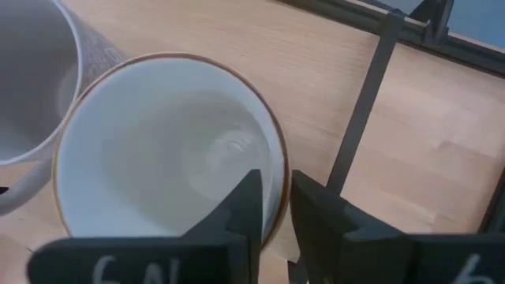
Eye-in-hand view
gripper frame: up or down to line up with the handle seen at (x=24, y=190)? Down.
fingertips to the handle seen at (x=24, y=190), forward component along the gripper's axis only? About 5.3 cm.
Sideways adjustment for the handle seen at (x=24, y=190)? Left: 16.6 cm.
